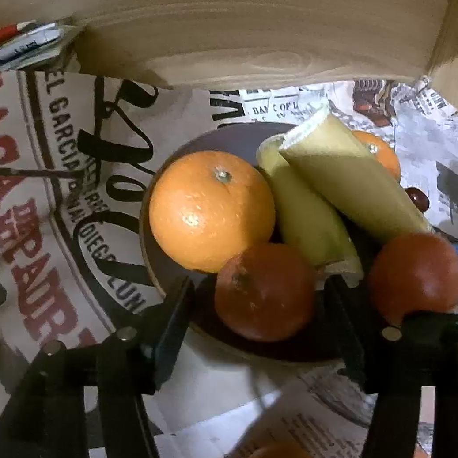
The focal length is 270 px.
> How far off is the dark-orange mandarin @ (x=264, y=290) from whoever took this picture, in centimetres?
About 10.2 centimetres.
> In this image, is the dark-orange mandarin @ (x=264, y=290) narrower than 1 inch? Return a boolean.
False
